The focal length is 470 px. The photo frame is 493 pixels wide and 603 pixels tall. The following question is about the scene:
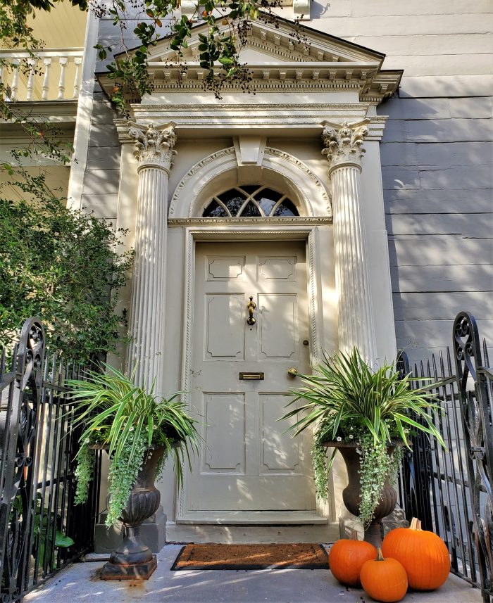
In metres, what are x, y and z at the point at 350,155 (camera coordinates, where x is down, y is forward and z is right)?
(-1.46, 4.66, 1.04)

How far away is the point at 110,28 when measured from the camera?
5.48 meters

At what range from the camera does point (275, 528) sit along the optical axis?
13.1 ft

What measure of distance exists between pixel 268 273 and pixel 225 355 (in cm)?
96

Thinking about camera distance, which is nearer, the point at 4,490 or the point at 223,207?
the point at 4,490

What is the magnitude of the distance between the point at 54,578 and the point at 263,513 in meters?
1.77

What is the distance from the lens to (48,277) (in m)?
3.80

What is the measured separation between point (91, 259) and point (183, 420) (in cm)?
189

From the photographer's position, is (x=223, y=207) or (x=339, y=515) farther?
(x=223, y=207)

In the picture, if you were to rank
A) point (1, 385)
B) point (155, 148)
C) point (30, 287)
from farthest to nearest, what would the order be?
point (155, 148), point (30, 287), point (1, 385)

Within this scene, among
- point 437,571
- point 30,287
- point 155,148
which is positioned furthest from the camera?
point 155,148

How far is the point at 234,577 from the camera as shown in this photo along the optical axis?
306 cm

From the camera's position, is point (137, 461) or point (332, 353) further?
point (332, 353)

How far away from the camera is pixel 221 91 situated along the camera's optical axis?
4.85 m

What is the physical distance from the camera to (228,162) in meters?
4.89

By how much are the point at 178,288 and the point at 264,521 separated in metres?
2.24

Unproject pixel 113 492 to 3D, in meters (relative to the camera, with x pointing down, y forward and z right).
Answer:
(1.18, 2.87, -0.82)

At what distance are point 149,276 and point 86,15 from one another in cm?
560

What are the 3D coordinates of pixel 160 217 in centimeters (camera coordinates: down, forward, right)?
(-81, 454, -84)

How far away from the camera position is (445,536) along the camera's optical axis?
9.92 feet

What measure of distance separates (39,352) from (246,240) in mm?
2536

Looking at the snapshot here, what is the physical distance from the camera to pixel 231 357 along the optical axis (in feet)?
14.9

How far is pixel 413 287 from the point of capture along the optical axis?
468 centimetres
